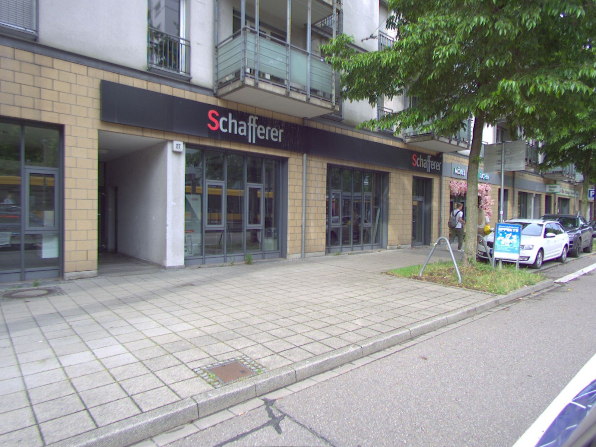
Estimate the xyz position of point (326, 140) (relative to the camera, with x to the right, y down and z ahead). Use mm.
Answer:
(918, -2547, 11831)

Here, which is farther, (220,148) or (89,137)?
(220,148)

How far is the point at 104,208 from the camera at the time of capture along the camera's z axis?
12479 mm

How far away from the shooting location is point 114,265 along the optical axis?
9.04 meters

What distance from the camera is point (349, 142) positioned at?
12.6 metres

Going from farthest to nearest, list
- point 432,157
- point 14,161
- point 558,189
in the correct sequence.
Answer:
1. point 558,189
2. point 432,157
3. point 14,161

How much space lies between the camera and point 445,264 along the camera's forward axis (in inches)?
388

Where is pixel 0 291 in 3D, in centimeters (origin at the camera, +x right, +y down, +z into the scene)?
(-498, 110, 602)

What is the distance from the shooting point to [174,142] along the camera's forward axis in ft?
28.1

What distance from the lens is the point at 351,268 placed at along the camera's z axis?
31.0ft

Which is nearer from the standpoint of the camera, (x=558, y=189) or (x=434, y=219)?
(x=434, y=219)

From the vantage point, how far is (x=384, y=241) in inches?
589

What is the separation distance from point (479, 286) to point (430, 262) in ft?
10.6

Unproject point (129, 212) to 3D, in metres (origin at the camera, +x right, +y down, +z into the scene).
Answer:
(-4.96, -0.31, 10.66)

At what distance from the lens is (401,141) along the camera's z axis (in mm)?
15031

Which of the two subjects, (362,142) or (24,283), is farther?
(362,142)

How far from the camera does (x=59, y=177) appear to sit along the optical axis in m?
7.37

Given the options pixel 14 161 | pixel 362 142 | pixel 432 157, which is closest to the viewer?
pixel 14 161

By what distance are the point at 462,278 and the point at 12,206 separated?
921 cm

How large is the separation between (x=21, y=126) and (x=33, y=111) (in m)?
0.53

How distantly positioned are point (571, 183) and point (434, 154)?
2401 cm

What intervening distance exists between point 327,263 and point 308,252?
58.3 inches

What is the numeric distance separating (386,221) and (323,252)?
4.02m
